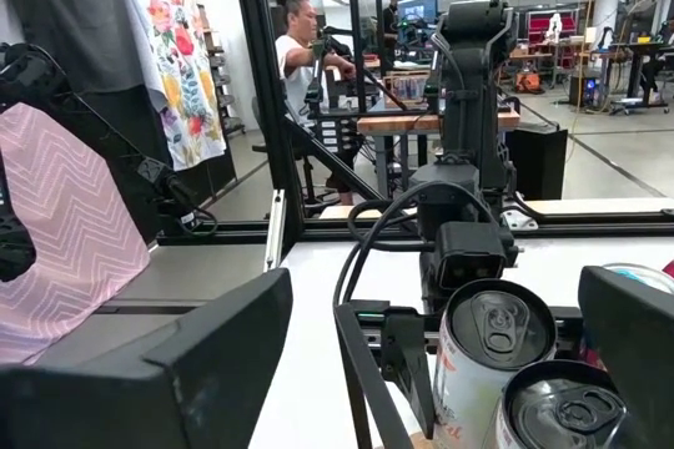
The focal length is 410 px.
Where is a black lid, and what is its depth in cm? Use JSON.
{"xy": [501, 319], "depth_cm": 21.0}
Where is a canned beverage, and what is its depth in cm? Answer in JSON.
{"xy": [562, 409], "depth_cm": 15.3}
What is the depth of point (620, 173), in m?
3.440
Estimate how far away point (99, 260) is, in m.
0.676
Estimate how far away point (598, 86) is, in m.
5.203
